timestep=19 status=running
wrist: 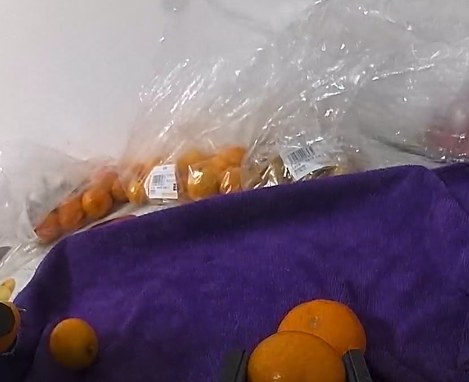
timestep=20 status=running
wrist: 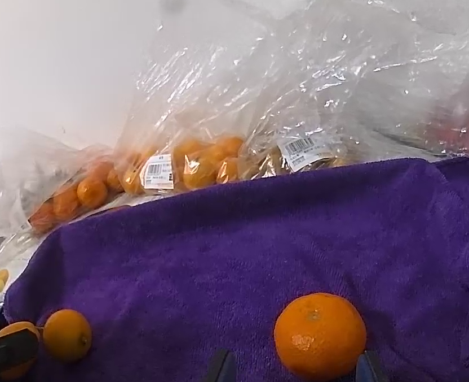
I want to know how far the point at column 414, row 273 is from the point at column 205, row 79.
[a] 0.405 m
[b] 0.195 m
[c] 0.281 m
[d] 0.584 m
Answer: c
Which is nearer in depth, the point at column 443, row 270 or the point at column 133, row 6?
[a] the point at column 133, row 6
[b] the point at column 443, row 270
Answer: b
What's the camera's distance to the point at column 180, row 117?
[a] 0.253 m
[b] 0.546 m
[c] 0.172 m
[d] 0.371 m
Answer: d
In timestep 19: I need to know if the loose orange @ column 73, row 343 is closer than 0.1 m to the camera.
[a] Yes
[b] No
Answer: b
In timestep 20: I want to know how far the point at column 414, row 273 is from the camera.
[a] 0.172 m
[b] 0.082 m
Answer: a
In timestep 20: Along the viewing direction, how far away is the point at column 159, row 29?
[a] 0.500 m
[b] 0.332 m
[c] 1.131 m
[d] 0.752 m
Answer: b
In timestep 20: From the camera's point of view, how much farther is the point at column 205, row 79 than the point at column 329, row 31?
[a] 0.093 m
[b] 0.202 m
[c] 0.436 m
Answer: a
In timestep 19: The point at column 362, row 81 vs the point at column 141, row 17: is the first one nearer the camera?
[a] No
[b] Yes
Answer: b
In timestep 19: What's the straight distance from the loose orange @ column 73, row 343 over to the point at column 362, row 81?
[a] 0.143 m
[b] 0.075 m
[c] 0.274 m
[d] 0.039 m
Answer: c
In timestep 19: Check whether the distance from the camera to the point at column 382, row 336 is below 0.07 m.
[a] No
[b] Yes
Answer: a
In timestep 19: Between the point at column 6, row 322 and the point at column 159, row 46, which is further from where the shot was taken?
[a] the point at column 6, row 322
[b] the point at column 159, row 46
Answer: b
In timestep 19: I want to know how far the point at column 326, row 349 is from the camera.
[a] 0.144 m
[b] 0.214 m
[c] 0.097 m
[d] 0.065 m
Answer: c
